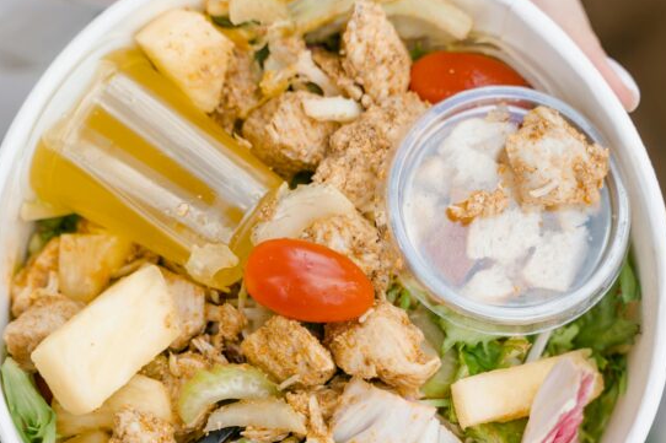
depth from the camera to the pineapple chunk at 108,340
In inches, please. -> ~14.4 in
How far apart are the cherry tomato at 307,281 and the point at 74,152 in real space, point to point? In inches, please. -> ~2.7 in
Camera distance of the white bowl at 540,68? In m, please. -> ~0.400 m
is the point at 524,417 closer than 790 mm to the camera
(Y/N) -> Y
